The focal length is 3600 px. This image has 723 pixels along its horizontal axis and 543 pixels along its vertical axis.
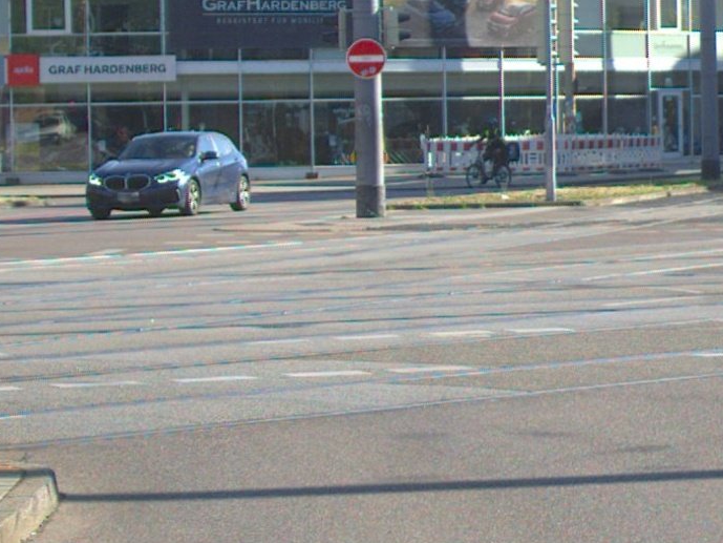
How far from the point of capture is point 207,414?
18759 mm

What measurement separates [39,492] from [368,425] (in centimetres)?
433

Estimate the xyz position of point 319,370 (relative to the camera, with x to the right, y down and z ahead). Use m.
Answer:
(-0.26, 0.60, 21.99)

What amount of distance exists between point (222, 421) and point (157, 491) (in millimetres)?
3201

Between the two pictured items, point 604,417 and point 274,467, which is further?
point 604,417

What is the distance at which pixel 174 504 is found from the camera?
14.8 meters

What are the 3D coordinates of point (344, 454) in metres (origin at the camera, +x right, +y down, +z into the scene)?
(-0.08, 0.84, 16.66)

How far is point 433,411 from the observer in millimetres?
19008

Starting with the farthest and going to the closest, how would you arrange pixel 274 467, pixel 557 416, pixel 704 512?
pixel 557 416 → pixel 274 467 → pixel 704 512

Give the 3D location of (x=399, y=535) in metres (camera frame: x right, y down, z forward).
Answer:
(0.15, 1.00, 13.74)

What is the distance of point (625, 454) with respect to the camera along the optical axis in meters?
16.8

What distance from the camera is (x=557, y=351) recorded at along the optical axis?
23.5 metres

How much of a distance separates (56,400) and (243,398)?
103 cm

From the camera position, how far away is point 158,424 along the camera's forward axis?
18.3 meters

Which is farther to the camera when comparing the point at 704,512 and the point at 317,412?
the point at 317,412

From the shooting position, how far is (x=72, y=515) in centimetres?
1402

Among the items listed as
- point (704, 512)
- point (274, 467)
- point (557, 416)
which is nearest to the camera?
point (704, 512)

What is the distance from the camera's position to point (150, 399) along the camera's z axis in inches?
782

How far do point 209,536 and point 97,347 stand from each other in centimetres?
1108

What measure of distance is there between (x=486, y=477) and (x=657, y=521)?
1709 mm

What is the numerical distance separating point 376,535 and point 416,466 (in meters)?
2.52

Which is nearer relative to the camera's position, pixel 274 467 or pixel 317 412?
pixel 274 467

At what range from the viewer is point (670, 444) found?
56.8ft
